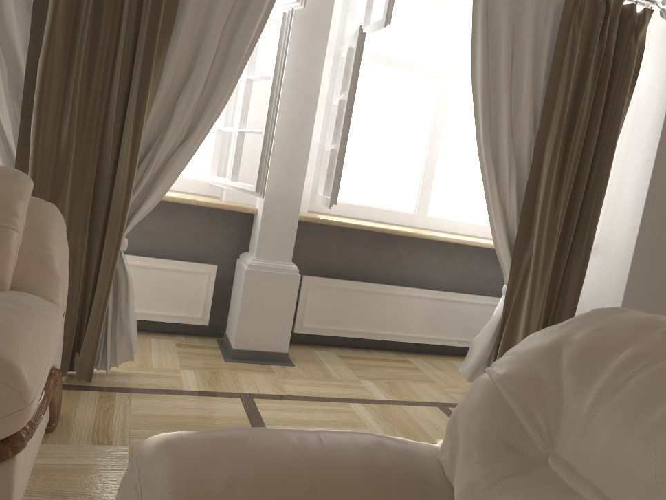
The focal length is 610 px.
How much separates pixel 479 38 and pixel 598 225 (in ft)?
4.46

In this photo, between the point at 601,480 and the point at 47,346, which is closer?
the point at 601,480

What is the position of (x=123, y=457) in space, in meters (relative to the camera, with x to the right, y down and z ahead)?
(-0.71, 0.70, 2.06)

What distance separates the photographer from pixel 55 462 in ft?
6.40

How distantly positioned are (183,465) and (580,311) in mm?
3154

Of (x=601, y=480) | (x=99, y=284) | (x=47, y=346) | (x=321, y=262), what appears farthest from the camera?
(x=321, y=262)

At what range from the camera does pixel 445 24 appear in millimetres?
3898

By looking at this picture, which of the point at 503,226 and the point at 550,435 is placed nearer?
the point at 550,435

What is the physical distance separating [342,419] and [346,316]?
1083mm

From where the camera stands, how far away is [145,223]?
3386mm

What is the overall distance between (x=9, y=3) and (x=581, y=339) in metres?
2.43

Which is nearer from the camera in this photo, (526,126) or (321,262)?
(526,126)

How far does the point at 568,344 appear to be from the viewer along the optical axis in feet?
3.45

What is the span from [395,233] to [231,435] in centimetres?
259

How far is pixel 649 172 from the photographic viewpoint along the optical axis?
3274mm

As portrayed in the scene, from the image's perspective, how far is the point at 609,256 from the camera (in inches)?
137

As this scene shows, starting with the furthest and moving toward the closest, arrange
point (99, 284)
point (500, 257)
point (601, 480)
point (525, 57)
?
point (500, 257), point (525, 57), point (99, 284), point (601, 480)

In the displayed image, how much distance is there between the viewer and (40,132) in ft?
7.77

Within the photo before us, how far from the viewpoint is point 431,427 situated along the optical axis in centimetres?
278

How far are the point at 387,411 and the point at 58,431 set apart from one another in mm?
1426

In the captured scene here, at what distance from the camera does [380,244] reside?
3830 mm

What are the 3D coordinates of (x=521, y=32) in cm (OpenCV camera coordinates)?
(96, -111, 311)

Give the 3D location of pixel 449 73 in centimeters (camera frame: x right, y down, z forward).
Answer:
(75, -113, 390)
